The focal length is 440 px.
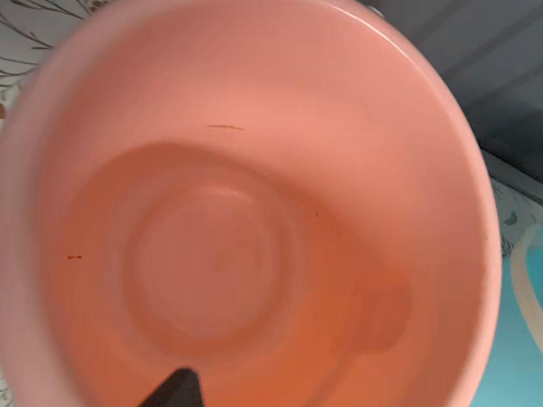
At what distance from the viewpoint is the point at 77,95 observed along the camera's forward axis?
170 mm

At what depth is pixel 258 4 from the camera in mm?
205

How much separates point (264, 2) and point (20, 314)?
14.3 centimetres

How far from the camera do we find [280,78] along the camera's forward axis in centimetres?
27.0

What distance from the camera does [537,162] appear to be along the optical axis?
49.6cm

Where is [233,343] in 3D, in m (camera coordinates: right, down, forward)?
(-0.021, 0.088, 0.337)

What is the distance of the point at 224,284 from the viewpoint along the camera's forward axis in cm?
35.1

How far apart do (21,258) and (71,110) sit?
0.05 m

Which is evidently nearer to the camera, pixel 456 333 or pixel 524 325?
pixel 456 333

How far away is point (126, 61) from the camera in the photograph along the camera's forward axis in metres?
0.19

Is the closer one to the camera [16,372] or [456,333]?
[16,372]

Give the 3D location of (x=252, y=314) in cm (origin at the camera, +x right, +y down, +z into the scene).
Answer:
(-0.9, 7.3, 34.8)

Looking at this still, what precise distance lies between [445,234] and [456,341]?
5.5cm

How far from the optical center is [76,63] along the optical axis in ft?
0.54

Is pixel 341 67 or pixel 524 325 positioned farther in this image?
pixel 524 325

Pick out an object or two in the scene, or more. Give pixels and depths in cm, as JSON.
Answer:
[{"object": "pink bucket", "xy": [229, 75], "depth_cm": 26.5}]

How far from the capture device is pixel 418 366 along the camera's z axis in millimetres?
218

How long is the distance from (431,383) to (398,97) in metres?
0.14
